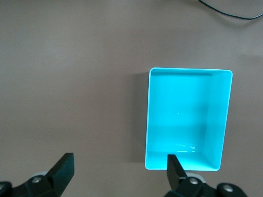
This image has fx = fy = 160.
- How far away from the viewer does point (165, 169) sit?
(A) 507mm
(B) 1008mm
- (A) 507mm
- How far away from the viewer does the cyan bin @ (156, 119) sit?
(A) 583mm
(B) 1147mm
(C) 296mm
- (A) 583mm
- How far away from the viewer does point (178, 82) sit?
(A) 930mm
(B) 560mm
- (B) 560mm
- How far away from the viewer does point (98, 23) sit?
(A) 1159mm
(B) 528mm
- (B) 528mm
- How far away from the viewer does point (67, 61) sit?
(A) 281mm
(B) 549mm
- (B) 549mm
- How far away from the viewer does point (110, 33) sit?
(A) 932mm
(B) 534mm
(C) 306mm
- (B) 534mm
